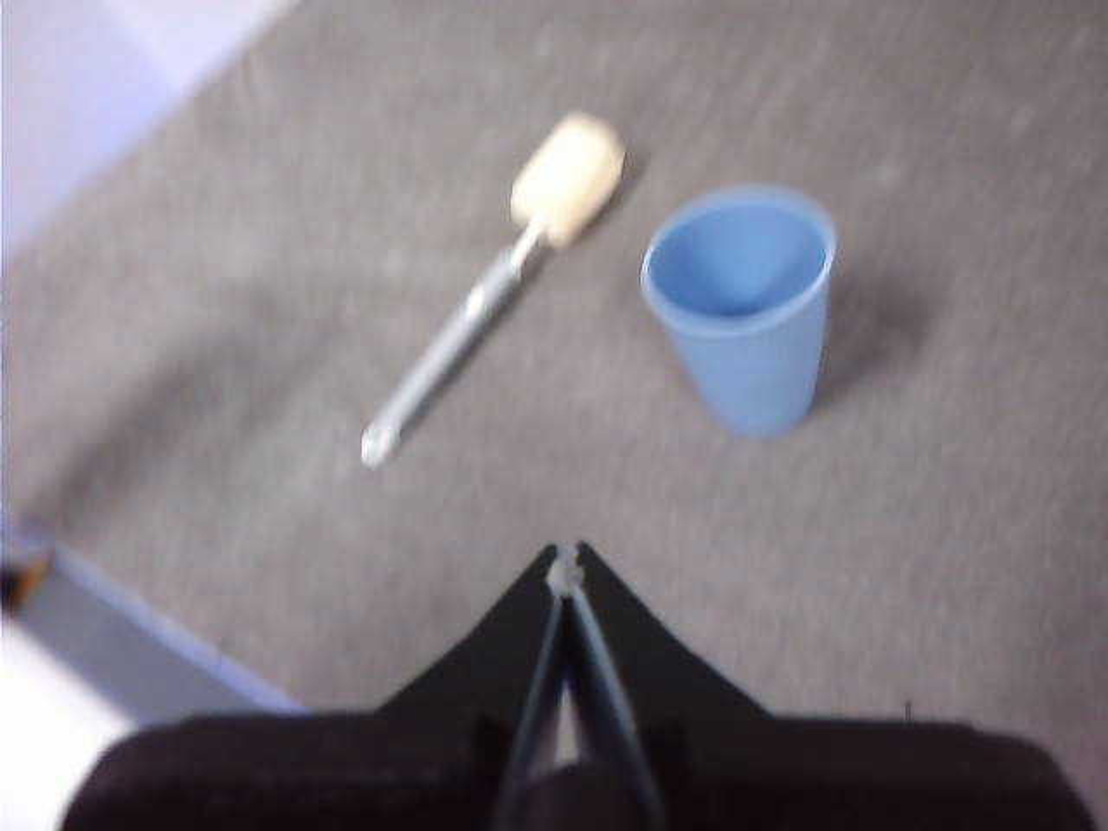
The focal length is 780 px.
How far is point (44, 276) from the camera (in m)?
0.734
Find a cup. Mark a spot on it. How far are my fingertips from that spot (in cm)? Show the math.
Where the fingertips would meet: at (567, 563), depth: about 13.4 cm
Cup: at (736, 269), depth: about 38.0 cm
Ahead = object depth - fingertip depth = 38.0 - 13.4 = 24.6 cm
Right of the fingertips: about 8.2 cm
Down from the fingertips: about -9.6 cm
Total distance = sqrt(ahead^2 + right^2 + down^2) = sqrt(24.6^2 + 8.2^2 + (-9.6)^2) = 27.7 cm
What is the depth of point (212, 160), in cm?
76.2
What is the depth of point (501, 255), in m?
0.553
